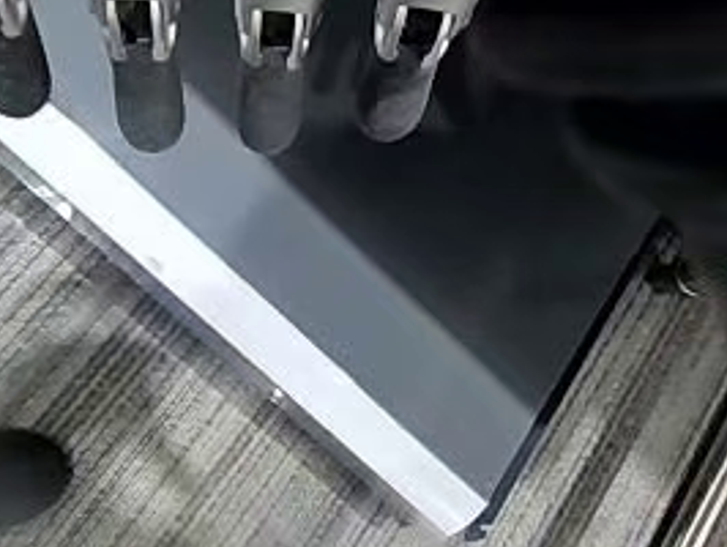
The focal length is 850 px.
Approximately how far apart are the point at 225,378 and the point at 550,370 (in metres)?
0.20

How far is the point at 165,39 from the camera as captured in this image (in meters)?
0.17

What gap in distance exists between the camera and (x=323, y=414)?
18.53 inches

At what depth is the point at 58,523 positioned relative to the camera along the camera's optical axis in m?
0.51

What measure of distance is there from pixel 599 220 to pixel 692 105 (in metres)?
0.50

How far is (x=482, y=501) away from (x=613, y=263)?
169 mm

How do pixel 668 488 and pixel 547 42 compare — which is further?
pixel 668 488

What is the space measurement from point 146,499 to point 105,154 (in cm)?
22.7

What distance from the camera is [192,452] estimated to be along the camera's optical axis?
0.55m

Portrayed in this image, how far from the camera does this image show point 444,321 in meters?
0.50

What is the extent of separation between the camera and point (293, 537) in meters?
0.57

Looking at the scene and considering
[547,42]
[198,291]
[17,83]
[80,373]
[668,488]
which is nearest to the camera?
[547,42]

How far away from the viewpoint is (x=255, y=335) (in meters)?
0.46

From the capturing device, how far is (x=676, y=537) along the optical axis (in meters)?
0.52

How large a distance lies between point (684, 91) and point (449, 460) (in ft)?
1.46

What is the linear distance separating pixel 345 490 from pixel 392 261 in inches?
7.09

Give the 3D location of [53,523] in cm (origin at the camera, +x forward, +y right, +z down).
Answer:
(51.2, -19.1, 15.4)

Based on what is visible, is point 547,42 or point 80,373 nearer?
point 547,42

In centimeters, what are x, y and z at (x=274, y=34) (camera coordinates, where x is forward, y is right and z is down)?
(16.5, -1.7, -4.7)

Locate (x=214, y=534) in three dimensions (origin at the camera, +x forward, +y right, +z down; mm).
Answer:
(548, -97, 169)

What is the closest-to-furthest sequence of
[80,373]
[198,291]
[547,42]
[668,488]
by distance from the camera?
1. [547,42]
2. [198,291]
3. [80,373]
4. [668,488]

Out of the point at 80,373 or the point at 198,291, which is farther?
the point at 80,373

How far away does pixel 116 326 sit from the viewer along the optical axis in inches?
21.10
